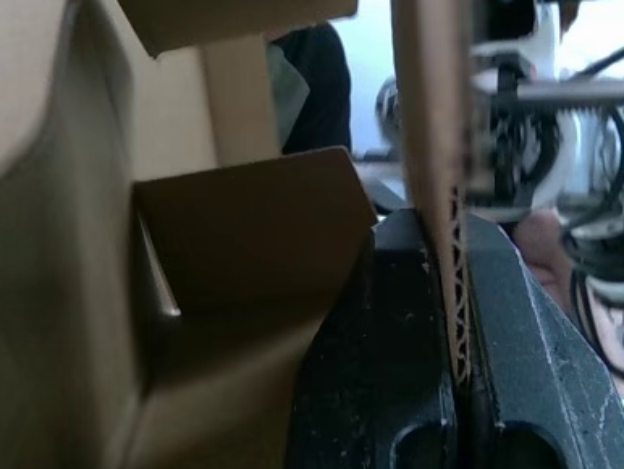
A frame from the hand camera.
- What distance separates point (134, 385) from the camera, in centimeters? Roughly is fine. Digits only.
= 16
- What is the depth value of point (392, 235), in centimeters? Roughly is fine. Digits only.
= 8
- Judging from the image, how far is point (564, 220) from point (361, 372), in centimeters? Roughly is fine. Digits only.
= 31
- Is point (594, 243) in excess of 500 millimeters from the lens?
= No
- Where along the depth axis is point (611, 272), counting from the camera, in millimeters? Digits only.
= 366
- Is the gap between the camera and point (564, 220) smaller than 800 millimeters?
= Yes
